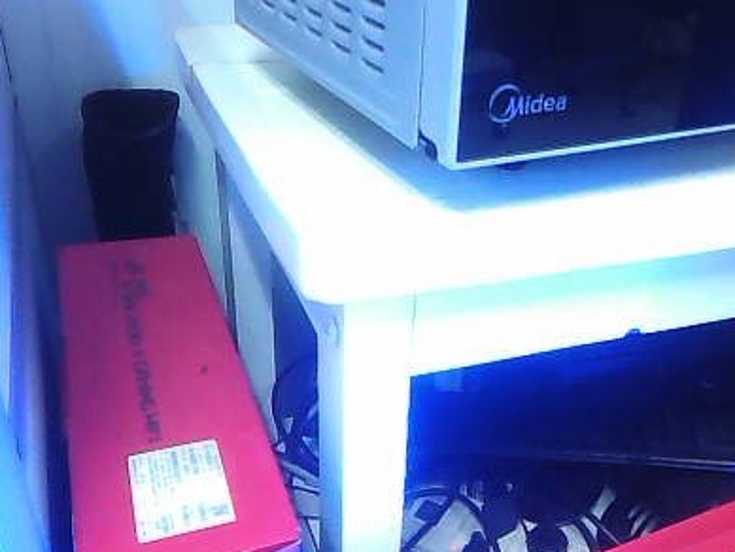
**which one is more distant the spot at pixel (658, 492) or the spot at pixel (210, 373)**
spot at pixel (658, 492)

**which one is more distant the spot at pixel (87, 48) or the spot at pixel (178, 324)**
spot at pixel (87, 48)

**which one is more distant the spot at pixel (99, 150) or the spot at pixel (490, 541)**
spot at pixel (99, 150)

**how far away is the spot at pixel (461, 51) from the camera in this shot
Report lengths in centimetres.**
35.4

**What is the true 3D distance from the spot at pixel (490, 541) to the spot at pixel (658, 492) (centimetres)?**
17.3

